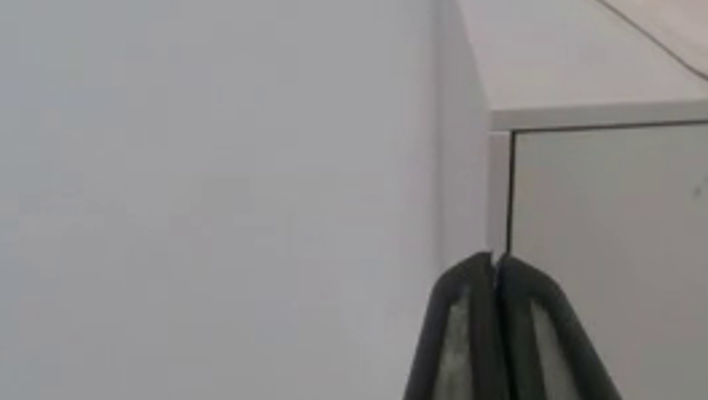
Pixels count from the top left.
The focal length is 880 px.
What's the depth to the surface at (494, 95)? Approximately 0.39 m.
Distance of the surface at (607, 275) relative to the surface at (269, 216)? It's about 0.39 m.
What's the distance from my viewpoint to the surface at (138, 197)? Depth: 0.76 m.
